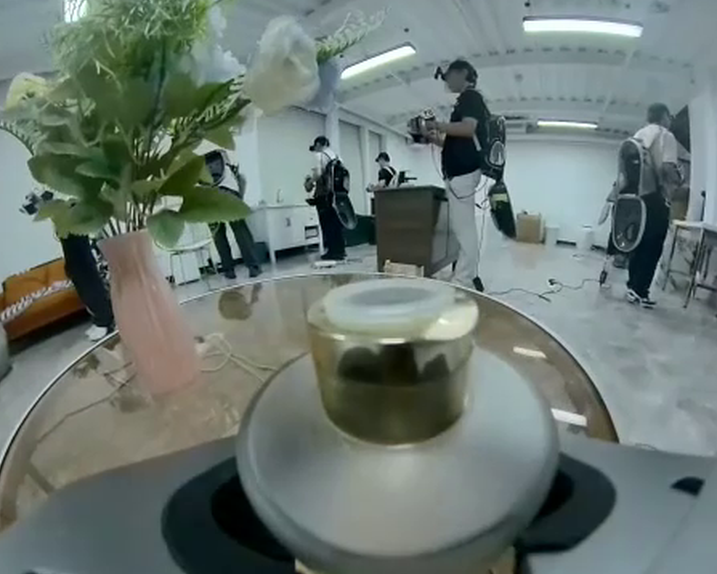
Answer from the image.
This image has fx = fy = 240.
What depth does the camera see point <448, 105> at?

approximately 13.2 feet

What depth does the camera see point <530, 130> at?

approximately 13.2 feet

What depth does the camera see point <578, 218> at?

approximately 13.6 feet

